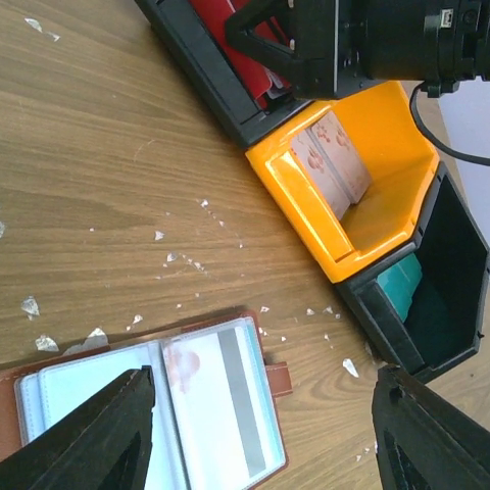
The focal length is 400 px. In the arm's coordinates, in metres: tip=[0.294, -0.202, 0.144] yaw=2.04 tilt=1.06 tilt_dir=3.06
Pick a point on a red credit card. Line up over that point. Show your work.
Red credit card: pixel (246, 66)
Where the gripper would land: (69, 404)
Offset right in the image ≈ 0.062 m
Offset up in the image ≈ 0.210 m
Image right, in the arm's axes = (cos(yaw), sin(yaw)) = (cos(2.04), sin(2.04)) = (-0.452, 0.892)
Image up, in the arm's axes = (-sin(yaw), cos(yaw)) = (-0.892, -0.452)
Move = offset right × image right + offset up × image up = 0.062 × (-0.452, 0.892) + 0.210 × (-0.892, -0.452) = (-0.215, -0.040) m
Goal = tip + move = (0.294, -0.202) + (-0.215, -0.040) = (0.079, -0.242) m
Length of the move = √((-0.215)² + (-0.040)²) = 0.219 m
Lined up before moving (within 0.02 m)? 0.219 ≥ 0.02, so no
